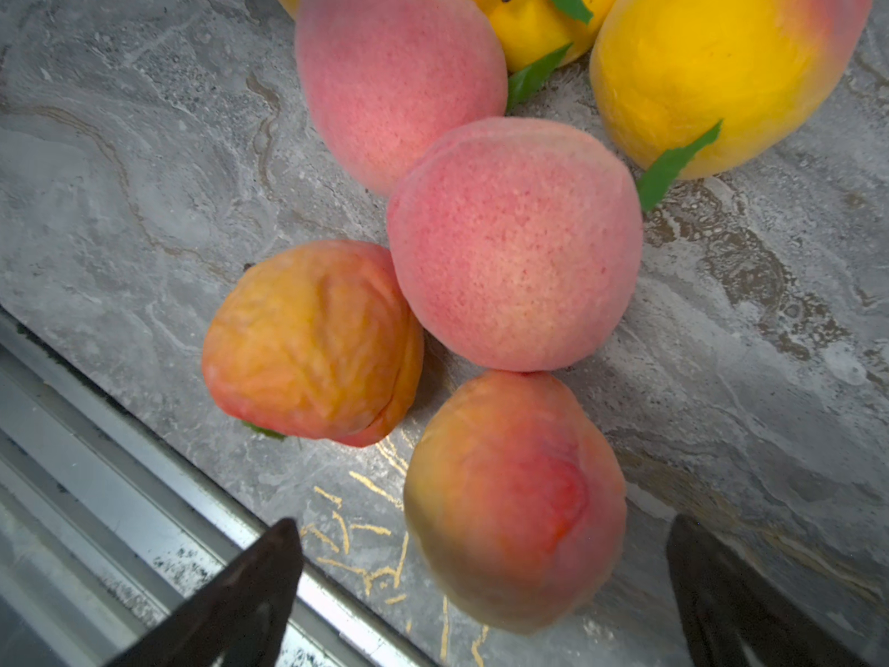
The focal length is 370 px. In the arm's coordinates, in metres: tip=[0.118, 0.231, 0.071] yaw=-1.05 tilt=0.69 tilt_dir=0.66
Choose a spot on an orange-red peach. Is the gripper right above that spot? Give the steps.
Orange-red peach: at (514, 503)
Spot straight below the gripper: (491, 539)
Offset right in the picture ≈ 0.007 m
Offset up in the picture ≈ 0.010 m
Picture right, in the arm's axes = (cos(yaw), sin(yaw)) = (cos(-1.05), sin(-1.05)) = (0.498, -0.867)
Picture up, in the arm's axes = (-sin(yaw), cos(yaw)) = (0.867, 0.498)
Move = offset right × picture right + offset up × picture up = 0.007 × (0.498, -0.867) + 0.010 × (0.867, 0.498) = (0.012, -0.001) m
Goal = tip + move = (0.118, 0.231) + (0.012, -0.001) = (0.130, 0.230) m
Distance to move = √(0.012² + (-0.001)²) = 0.012 m
Lined up (within 0.02 m)? 0.012 < 0.02, so yes
